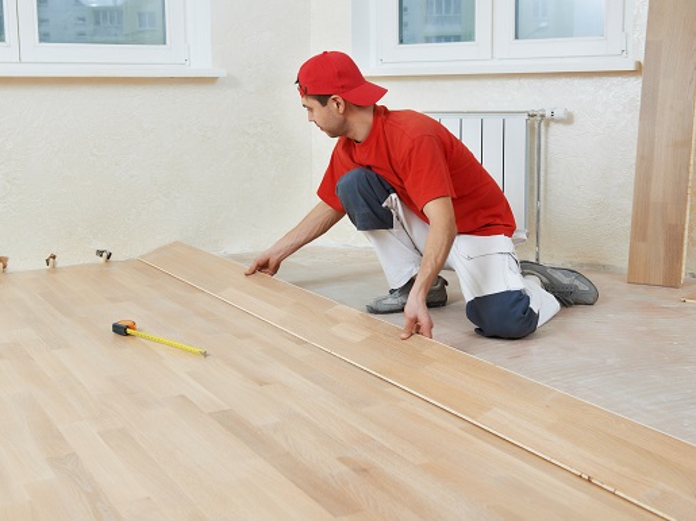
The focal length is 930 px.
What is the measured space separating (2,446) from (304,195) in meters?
3.08

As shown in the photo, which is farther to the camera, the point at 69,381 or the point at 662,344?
the point at 662,344

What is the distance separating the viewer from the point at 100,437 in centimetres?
212

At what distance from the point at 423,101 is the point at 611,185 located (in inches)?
39.6

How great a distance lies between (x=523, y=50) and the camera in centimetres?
439

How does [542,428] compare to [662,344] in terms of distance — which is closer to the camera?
[542,428]

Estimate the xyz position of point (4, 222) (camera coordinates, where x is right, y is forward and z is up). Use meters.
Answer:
(-1.56, 4.20, 0.18)

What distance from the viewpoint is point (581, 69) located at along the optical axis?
13.5 ft

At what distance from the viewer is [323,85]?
2.96 meters

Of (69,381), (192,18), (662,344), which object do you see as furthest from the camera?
(192,18)

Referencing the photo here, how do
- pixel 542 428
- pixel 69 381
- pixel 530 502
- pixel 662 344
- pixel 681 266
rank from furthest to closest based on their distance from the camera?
pixel 681 266, pixel 662 344, pixel 69 381, pixel 542 428, pixel 530 502

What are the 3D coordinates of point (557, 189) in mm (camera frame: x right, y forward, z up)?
(969, 4315, 328)

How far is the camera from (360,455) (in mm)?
2024

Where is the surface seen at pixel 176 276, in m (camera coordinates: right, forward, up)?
(-0.74, 3.97, -0.07)

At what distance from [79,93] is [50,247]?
28.7 inches

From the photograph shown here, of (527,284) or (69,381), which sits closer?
(69,381)

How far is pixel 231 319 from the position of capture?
323 cm

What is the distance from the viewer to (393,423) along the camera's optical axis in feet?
7.31

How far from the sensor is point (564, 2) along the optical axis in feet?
14.0

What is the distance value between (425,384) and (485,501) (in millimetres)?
678

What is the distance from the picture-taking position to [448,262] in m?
3.33

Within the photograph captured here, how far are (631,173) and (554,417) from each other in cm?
225

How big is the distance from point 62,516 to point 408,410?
35.6 inches
